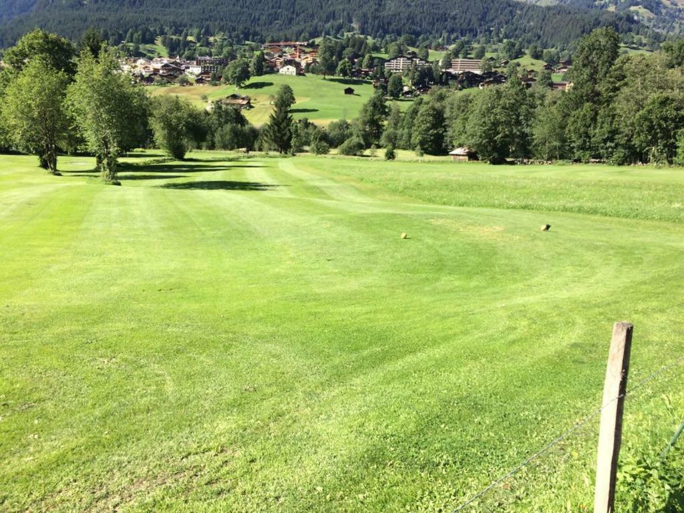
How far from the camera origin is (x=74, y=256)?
669 inches

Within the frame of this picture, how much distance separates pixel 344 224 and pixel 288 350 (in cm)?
1352

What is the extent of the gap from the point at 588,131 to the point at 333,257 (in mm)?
77221

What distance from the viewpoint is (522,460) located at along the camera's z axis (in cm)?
632

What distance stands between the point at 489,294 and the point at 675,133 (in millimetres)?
69098

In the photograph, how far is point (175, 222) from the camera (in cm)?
2378

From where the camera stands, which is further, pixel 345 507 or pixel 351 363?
pixel 351 363

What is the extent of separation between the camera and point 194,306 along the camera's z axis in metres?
12.1

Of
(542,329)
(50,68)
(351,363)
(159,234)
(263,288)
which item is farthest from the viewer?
(50,68)

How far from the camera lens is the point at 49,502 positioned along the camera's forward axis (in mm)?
5320

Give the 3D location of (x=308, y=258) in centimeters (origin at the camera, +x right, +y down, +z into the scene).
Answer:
(-122, 6, 1747)

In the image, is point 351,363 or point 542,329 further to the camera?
point 542,329

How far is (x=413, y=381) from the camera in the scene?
8.36 metres

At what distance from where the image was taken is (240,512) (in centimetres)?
528

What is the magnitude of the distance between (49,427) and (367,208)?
996 inches

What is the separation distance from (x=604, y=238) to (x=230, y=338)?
1778 cm

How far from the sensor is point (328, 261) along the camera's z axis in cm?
1709

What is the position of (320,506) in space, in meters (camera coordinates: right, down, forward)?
(-0.24, 2.88, 5.44)

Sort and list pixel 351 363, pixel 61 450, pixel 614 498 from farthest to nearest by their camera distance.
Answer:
pixel 351 363, pixel 61 450, pixel 614 498

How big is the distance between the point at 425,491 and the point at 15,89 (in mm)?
58669

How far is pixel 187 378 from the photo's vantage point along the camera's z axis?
8.23m

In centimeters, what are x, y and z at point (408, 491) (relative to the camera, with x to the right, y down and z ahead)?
(80, 284, 571)

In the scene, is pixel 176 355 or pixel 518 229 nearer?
pixel 176 355
